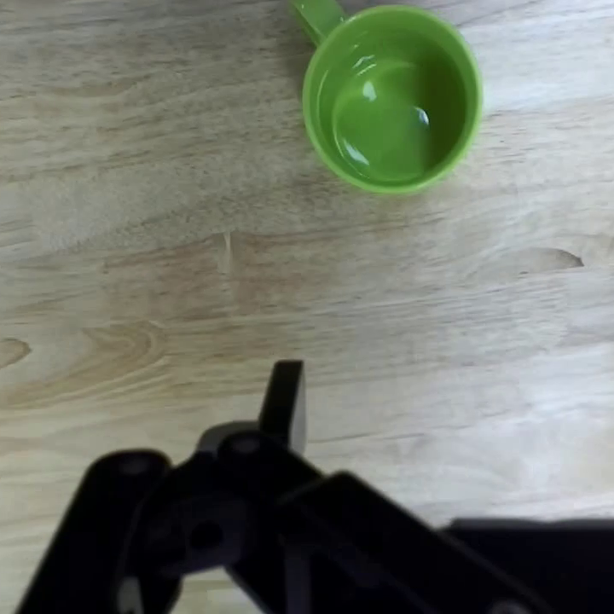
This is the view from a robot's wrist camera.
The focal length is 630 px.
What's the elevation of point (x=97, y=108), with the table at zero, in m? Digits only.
0.000
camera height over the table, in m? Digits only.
0.403
